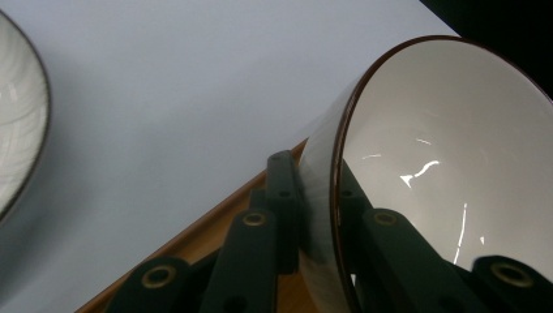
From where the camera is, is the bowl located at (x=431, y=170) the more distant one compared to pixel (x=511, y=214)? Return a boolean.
True
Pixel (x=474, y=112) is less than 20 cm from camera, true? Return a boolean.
True
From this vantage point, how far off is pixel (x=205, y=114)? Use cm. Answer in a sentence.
In this image, the depth of pixel (x=205, y=114) is roughly 18.1 cm.
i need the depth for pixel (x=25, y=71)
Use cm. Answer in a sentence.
Pixel (x=25, y=71) appears at a camera distance of 13.2 cm.
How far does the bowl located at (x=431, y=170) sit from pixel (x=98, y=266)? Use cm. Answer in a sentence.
A string stretched from pixel (x=98, y=266) to the bowl located at (x=431, y=170) would measure 15.8 cm.
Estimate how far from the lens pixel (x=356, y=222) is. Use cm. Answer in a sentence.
Pixel (x=356, y=222) is at a depth of 7.1 cm.
